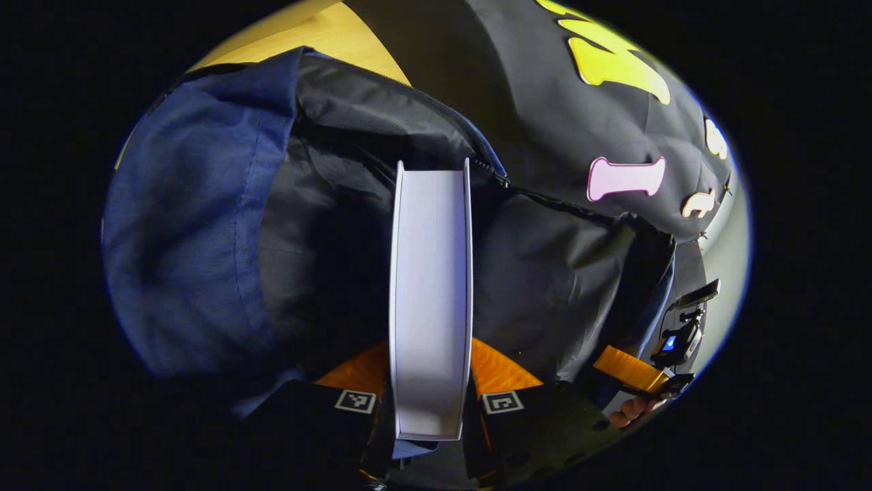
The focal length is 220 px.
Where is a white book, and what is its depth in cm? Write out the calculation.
Pixel: (430, 300)
Endpoints: (389, 301), (472, 301)
Span in pixels = 472 - 389 = 83 px
Real span ≈ 3.9 cm
Depth = focal length * real span / span in pixels = 220 * 3.9 / 83 = 10.3 cm
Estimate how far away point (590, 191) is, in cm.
46.3
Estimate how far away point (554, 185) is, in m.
0.500
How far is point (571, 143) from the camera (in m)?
0.354
